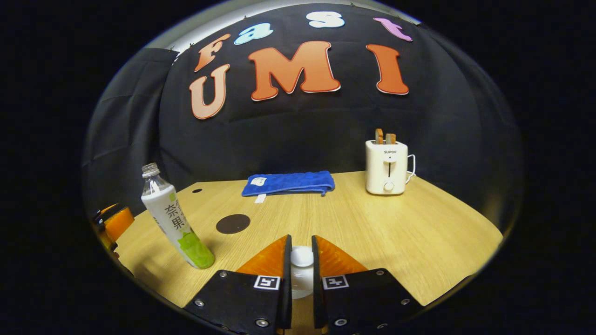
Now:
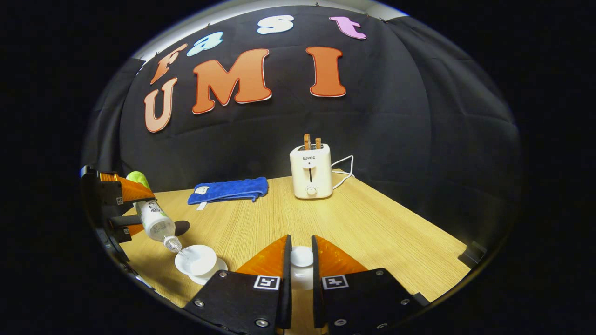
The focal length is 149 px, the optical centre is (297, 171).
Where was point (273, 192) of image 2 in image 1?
[341, 187]
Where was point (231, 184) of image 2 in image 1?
[295, 176]
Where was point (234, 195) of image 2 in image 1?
[300, 188]
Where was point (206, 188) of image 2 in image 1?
[263, 179]
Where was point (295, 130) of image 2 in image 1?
[362, 124]
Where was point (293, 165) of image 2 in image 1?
[370, 159]
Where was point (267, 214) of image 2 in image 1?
[344, 209]
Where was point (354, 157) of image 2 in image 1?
[415, 157]
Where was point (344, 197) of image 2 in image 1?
[416, 195]
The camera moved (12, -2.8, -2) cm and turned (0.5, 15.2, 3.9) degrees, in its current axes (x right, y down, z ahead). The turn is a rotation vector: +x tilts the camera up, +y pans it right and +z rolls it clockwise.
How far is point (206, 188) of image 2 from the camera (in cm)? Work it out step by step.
In image 1: (263, 179)
Lens distortion: too large to triangulate
Estimated depth ≈ 60.1 cm
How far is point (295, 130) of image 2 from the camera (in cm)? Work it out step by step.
In image 1: (362, 124)
Lens distortion: too large to triangulate
Estimated depth ≈ 65.0 cm
